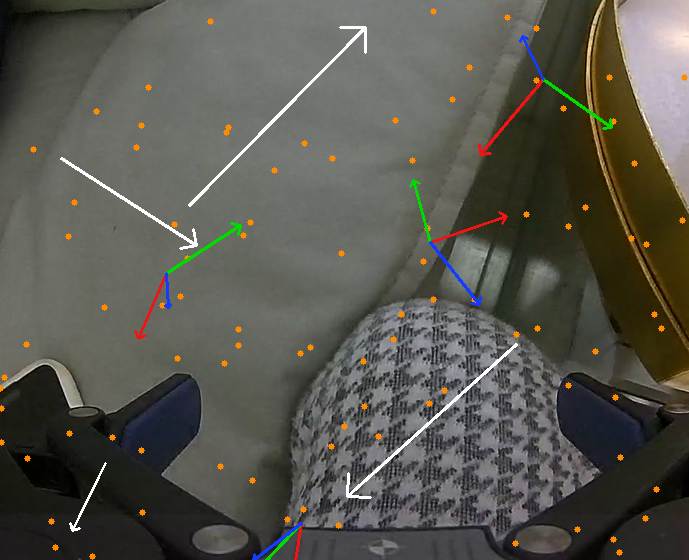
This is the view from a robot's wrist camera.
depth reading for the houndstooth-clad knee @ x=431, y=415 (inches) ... 8
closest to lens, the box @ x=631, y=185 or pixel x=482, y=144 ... box @ x=631, y=185
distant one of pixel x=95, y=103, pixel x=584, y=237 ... pixel x=95, y=103
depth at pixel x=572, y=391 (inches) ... 5
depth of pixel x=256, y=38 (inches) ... 12
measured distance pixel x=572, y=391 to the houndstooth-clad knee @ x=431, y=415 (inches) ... 3
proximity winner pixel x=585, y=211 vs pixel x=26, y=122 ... pixel x=585, y=211
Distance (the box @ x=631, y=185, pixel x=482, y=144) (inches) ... 4
